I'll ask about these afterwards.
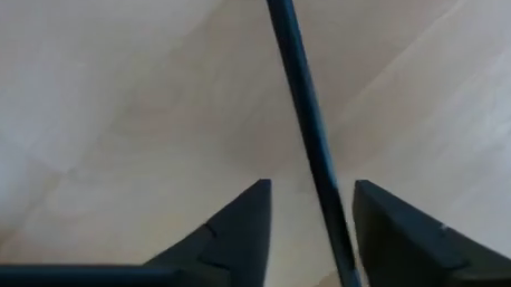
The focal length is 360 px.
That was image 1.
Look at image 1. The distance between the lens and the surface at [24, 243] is 13 centimetres.
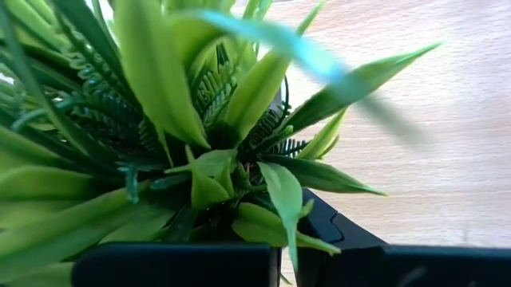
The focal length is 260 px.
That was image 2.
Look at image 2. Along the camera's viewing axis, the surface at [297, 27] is 17 centimetres out.
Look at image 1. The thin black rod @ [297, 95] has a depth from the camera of 10 centimetres.
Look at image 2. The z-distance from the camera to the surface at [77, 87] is 8 centimetres.
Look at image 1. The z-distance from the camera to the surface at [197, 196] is 12 centimetres.
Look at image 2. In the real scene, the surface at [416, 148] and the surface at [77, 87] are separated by 17 centimetres, point to point.
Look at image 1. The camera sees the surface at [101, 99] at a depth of 11 centimetres.
